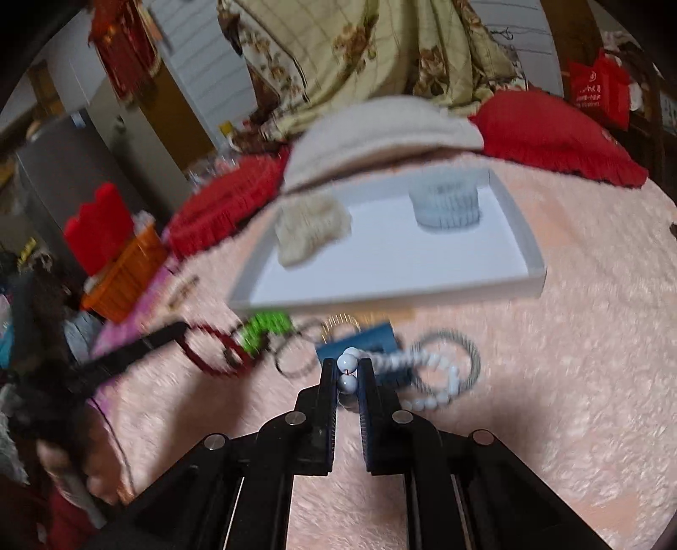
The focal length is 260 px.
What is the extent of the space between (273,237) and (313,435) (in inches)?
14.05

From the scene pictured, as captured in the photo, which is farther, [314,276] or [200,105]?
[200,105]

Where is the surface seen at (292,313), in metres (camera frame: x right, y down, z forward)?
(-0.051, 0.014, 0.269)

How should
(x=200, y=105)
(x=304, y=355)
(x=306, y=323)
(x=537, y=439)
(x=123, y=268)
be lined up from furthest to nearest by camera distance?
(x=200, y=105) > (x=123, y=268) > (x=306, y=323) > (x=304, y=355) > (x=537, y=439)

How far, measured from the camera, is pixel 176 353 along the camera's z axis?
32.1cm

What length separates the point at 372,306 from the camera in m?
0.233

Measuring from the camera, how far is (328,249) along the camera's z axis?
327 mm

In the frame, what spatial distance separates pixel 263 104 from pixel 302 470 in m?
1.163

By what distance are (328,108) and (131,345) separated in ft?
3.136

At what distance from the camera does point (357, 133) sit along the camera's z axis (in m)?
0.401

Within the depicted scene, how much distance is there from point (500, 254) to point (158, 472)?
0.449m

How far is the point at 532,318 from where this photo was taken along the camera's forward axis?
6.85 inches

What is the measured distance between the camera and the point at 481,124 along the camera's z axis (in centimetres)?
37.1

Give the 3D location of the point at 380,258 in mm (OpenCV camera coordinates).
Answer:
(43, -46, 283)

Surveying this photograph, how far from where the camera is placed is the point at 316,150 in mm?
441

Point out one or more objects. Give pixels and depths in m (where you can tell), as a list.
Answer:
- orange basket [126,270]: 0.504 m
- grey hair tie [470,351]
- white bead bracelet [440,380]

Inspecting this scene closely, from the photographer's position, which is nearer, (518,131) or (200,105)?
(518,131)

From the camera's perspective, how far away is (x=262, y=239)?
1.206 feet
